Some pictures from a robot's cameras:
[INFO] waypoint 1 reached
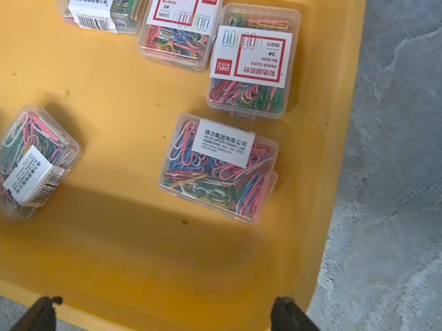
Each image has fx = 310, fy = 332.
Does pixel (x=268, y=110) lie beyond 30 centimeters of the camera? no
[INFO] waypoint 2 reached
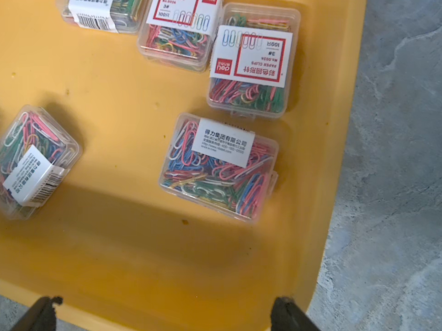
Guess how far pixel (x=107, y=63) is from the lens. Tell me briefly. Looking through the camera, pixel (x=107, y=63) is about 23.2 centimeters away.
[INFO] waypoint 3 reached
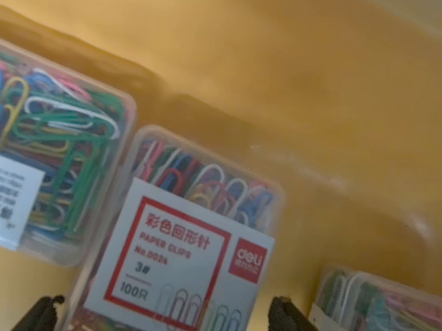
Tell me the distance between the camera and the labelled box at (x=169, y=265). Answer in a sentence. The distance from the camera to the labelled box at (x=169, y=265) is 8.9 centimeters.
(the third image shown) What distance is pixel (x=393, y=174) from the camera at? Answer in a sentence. As far as I can tell, pixel (x=393, y=174) is 12.5 centimeters from the camera.
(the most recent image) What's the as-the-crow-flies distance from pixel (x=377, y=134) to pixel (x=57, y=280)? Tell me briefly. The estimated distance from pixel (x=57, y=280) to pixel (x=377, y=134) is 11.1 centimeters.
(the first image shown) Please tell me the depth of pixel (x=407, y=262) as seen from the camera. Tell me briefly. In camera coordinates, pixel (x=407, y=262) has a depth of 22.2 centimeters.
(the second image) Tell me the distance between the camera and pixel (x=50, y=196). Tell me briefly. The camera sees pixel (x=50, y=196) at a depth of 21.5 centimeters.
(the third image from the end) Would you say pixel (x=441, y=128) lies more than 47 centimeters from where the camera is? no
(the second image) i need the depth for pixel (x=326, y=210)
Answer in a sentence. As far as I can tell, pixel (x=326, y=210) is 15.1 centimeters from the camera.
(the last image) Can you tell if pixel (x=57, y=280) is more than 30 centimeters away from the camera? no
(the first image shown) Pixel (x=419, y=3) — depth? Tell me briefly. Pixel (x=419, y=3) is at a depth of 24.0 centimeters.
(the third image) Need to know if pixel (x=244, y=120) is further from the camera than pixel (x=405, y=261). no
